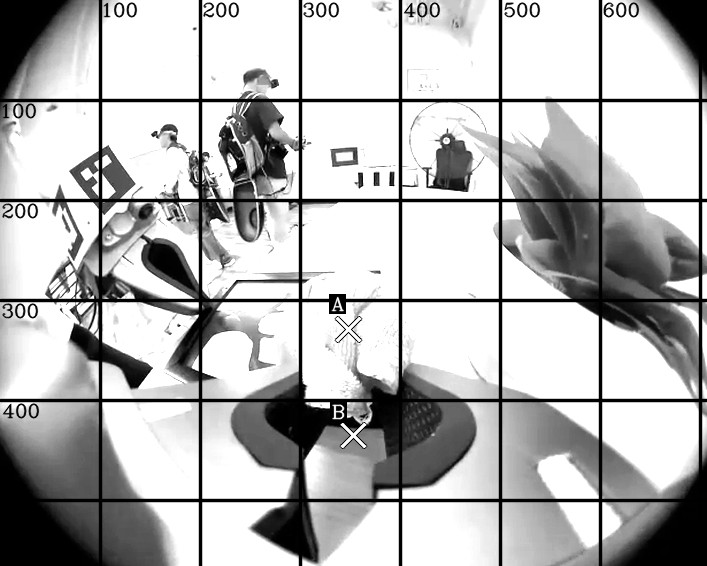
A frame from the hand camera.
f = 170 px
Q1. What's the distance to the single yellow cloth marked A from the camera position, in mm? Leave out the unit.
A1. 76

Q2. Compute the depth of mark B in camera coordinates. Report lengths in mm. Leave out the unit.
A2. 89

